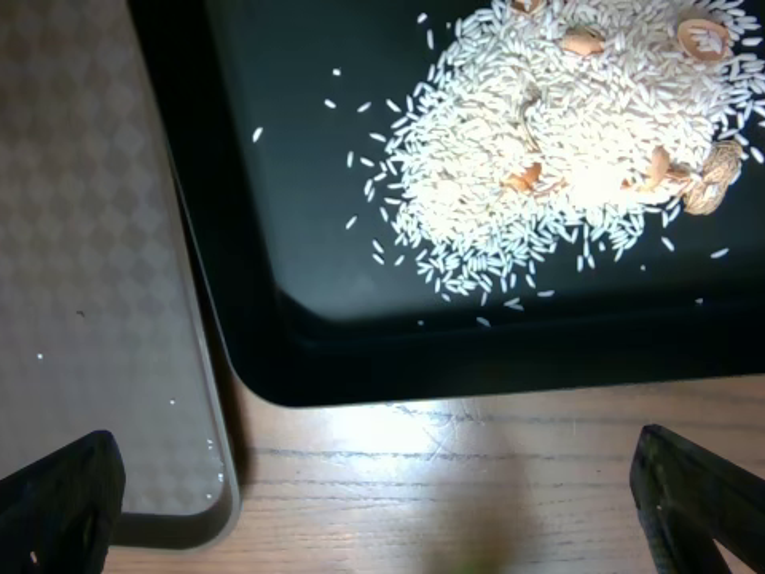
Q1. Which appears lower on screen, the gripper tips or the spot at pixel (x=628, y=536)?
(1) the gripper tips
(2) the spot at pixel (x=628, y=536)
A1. 2

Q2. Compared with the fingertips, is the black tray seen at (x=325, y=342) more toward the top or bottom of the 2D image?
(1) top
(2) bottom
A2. 1

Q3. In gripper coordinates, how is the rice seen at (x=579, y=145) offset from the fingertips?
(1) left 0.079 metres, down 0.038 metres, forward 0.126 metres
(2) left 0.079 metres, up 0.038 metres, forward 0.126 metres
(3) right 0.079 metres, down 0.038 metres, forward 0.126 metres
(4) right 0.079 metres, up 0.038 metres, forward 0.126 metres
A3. 4

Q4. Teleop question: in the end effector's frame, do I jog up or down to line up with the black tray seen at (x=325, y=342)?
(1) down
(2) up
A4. 1

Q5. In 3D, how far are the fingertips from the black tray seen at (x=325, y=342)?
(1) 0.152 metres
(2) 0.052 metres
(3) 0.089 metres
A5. 1

